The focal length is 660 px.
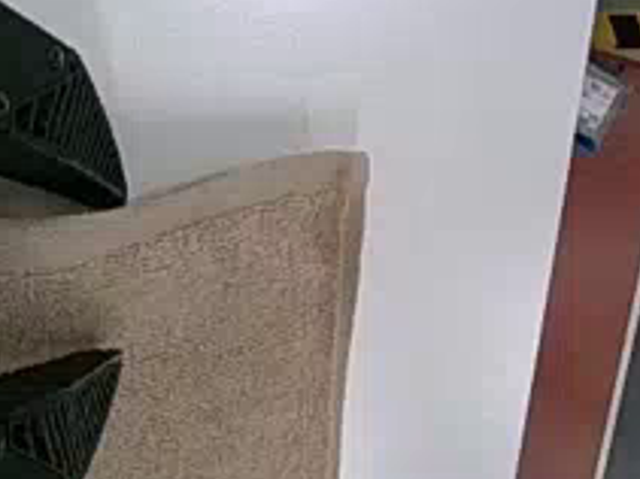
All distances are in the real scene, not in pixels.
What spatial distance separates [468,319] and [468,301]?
0.43 inches

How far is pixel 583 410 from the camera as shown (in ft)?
8.970

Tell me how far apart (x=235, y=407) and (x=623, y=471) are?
138.18 inches

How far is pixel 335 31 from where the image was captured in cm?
25.2

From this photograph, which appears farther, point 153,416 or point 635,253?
point 635,253

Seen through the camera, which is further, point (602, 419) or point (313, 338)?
point (602, 419)

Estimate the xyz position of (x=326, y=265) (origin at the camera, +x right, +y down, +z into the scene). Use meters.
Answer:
(0.003, 0.011, 0.270)

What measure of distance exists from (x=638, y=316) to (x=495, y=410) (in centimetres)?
277.7

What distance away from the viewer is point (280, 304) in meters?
0.262

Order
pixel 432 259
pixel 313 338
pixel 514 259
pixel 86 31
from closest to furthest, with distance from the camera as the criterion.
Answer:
pixel 86 31 → pixel 313 338 → pixel 432 259 → pixel 514 259

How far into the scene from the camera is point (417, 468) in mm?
352

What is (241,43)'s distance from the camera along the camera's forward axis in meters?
0.227

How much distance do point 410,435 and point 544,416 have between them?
2407 mm

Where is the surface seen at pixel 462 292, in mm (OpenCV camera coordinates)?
(76, 28, 345)

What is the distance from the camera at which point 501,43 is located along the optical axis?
0.322 meters

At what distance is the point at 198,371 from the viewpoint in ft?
0.806

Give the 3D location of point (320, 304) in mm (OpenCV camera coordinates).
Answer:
(0, 27, 273)

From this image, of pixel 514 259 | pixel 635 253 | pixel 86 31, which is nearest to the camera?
pixel 86 31

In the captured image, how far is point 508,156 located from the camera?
346 millimetres

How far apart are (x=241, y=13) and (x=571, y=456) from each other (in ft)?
9.725

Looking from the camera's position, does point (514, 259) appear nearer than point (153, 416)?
No

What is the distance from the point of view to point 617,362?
2813 mm

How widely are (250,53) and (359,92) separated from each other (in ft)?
0.178
